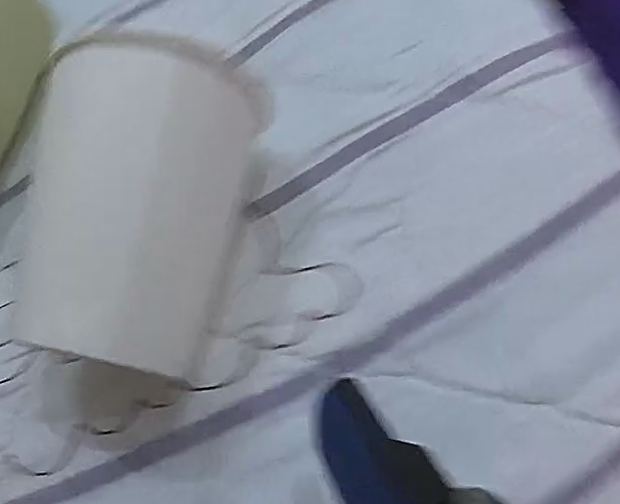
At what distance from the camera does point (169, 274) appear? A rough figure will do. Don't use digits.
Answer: Fifteen centimetres
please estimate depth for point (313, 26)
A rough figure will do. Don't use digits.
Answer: Twenty-two centimetres
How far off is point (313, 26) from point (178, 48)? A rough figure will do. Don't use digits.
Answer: Nine centimetres
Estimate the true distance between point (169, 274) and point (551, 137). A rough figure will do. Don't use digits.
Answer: Thirteen centimetres
